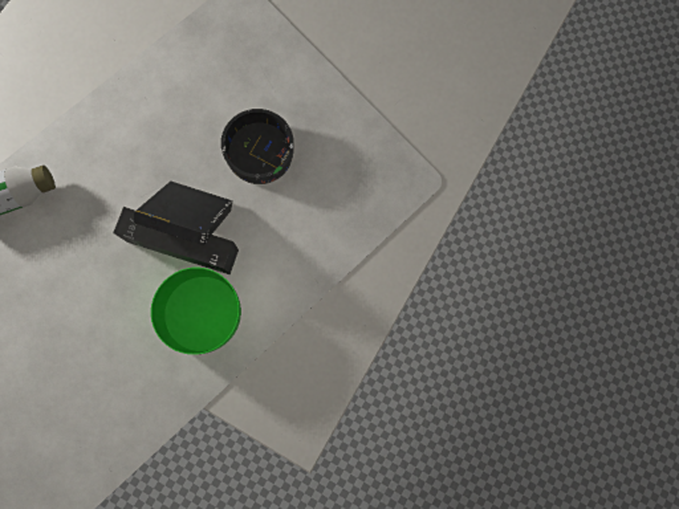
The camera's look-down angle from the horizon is 79 degrees.
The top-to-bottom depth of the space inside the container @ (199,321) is 4.7 cm.
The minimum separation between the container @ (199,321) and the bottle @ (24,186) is 17.8 cm.
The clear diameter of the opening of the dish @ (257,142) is 7.8 cm.
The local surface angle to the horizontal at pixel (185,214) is 51 degrees.
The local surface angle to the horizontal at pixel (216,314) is 0 degrees.
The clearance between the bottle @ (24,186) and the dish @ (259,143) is 20.0 cm.
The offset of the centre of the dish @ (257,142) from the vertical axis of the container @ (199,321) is 20.9 cm.
